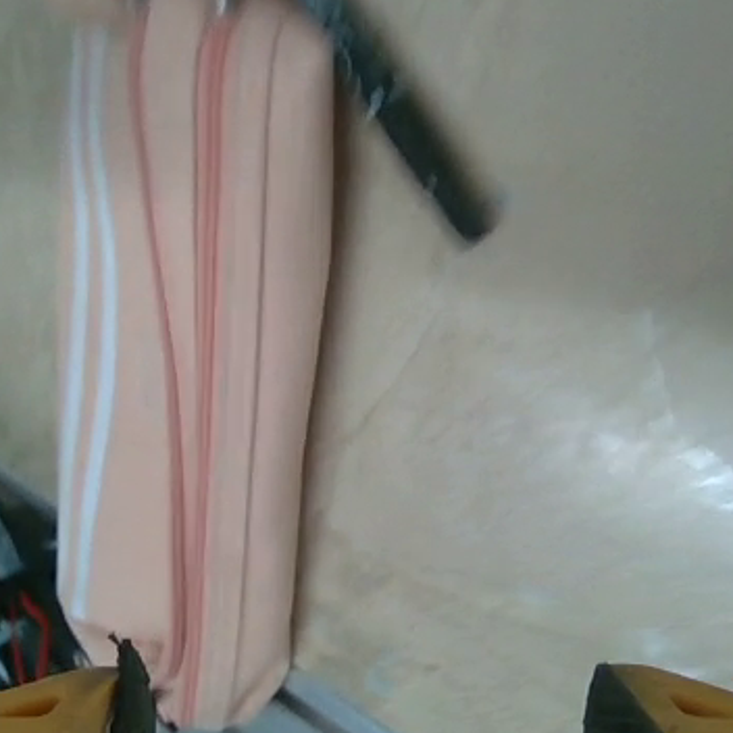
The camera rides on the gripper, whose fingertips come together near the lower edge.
Measured sideways from the fingers, the position of the bag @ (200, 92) is 36 mm to the left.
In the gripper's forward direction, the gap from the tips to the bag measures 119 mm.
From the hand camera's perspective, the bag is offset from the gripper centerline by 54 mm up.
